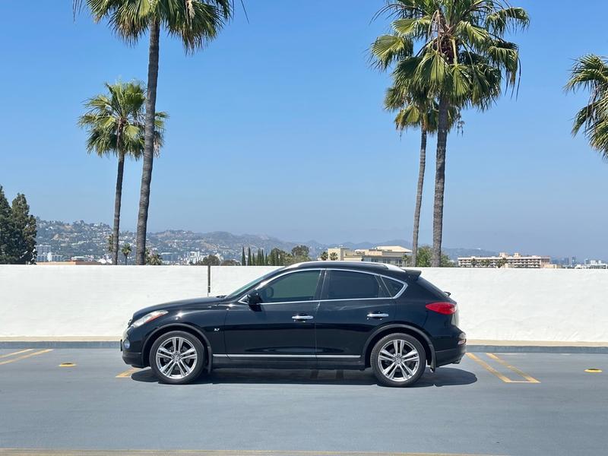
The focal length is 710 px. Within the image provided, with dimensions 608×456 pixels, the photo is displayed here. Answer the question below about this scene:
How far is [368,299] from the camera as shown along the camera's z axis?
927cm

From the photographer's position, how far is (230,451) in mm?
6195

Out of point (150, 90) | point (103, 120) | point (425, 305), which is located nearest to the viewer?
point (425, 305)

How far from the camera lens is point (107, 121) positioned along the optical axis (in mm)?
32969

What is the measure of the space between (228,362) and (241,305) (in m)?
0.75

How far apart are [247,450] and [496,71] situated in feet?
48.5

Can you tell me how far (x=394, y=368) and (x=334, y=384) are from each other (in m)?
0.86

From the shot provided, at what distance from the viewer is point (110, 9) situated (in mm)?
17734

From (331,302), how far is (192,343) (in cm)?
187

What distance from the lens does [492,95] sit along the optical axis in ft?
61.0

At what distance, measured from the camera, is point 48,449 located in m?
6.25

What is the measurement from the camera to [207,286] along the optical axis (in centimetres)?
1428

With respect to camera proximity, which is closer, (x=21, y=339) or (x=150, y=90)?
(x=21, y=339)

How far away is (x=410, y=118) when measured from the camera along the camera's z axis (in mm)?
33094

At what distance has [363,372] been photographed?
1033cm

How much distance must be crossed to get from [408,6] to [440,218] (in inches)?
228

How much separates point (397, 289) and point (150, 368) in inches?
138

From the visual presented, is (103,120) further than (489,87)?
Yes

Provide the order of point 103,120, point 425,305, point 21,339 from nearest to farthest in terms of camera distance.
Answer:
point 425,305
point 21,339
point 103,120

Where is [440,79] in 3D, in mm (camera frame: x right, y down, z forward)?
(3363, -3663, 17453)

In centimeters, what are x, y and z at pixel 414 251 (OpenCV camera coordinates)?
(536, 116, 3428)

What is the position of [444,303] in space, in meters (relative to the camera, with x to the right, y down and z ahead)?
(1.84, 0.99, 9.26)
